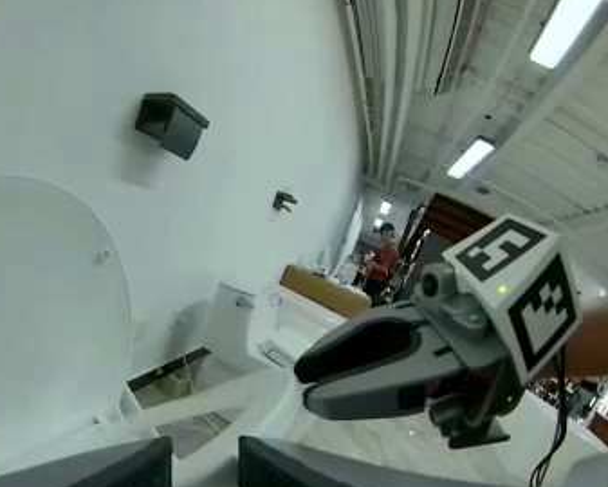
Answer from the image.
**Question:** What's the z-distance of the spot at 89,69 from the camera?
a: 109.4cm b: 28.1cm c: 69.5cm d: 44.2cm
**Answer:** d

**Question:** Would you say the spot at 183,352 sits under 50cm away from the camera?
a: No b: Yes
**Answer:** a

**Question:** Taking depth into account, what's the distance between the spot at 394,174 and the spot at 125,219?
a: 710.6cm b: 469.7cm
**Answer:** b

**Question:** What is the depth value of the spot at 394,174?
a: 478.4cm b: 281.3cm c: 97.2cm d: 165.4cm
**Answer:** a

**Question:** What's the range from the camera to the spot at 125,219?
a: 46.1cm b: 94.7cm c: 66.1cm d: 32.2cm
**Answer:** c

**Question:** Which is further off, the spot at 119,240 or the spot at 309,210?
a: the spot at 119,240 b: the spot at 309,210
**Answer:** b

